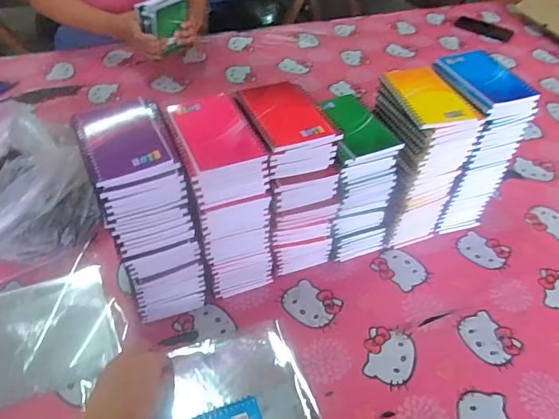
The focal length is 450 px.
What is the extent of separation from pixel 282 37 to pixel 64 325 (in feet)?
3.322

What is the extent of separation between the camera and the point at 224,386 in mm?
589

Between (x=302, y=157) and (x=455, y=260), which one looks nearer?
(x=302, y=157)

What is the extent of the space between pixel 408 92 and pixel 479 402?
0.433 metres

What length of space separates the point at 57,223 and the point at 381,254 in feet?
1.701

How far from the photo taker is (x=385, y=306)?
0.685 m

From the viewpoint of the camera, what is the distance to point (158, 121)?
519mm

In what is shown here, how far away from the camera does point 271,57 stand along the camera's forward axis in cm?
121.1

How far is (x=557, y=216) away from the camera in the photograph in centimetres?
84.5

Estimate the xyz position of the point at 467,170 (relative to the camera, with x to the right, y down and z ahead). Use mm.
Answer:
(287, -60, 683)

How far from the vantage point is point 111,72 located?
1120 mm

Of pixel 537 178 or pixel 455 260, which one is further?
pixel 537 178

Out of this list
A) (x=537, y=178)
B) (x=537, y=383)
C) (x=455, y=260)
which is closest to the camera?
(x=537, y=383)

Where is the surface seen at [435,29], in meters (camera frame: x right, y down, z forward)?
(0.490, -0.565, 1.399)

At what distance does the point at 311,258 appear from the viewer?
70.7 cm

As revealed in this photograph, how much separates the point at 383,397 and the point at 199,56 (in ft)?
3.082

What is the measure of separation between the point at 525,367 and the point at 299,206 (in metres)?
0.394

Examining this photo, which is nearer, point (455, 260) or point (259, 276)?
point (259, 276)

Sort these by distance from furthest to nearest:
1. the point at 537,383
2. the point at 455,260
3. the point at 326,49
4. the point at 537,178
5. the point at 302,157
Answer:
the point at 326,49
the point at 537,178
the point at 455,260
the point at 537,383
the point at 302,157

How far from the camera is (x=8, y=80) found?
1.052 metres

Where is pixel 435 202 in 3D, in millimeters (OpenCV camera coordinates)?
(255, -11, 729)

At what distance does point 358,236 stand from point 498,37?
110.7 cm

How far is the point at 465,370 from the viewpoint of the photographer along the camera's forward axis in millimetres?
616
